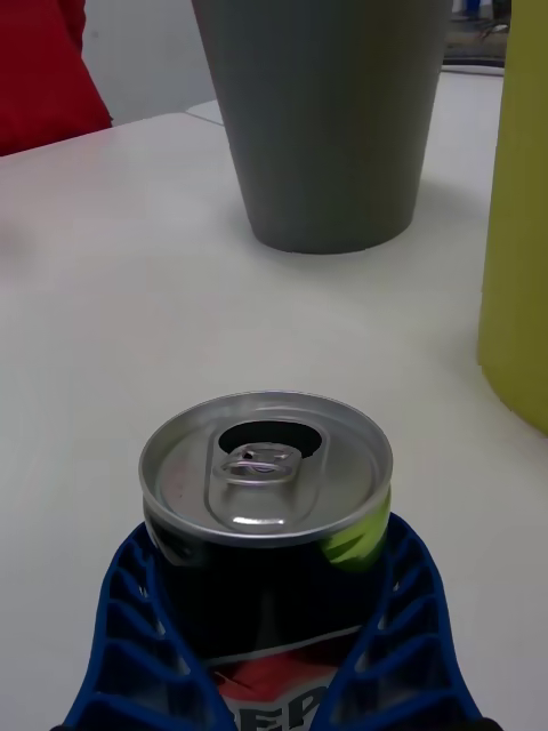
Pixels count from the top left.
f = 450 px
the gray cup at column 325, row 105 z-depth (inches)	11.7
